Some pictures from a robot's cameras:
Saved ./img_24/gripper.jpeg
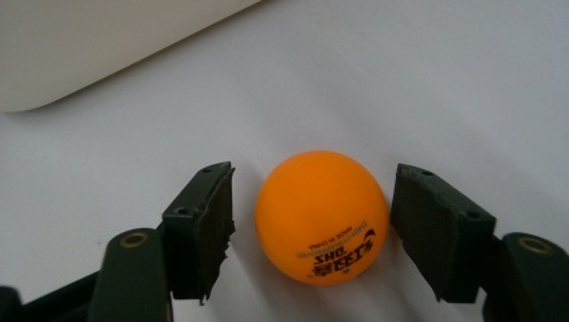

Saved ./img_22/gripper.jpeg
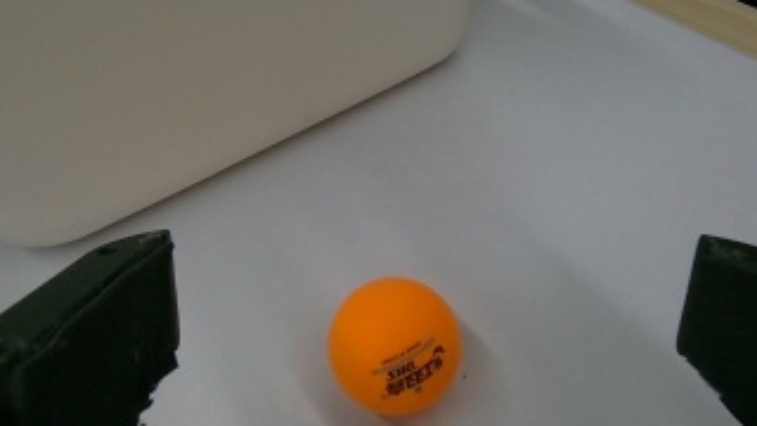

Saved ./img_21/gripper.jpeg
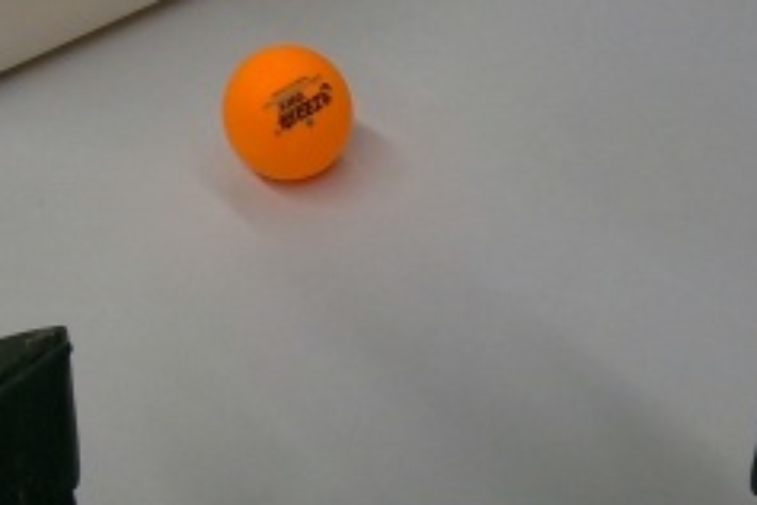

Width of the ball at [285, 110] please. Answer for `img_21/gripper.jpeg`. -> My estimate is 3.7 centimeters.
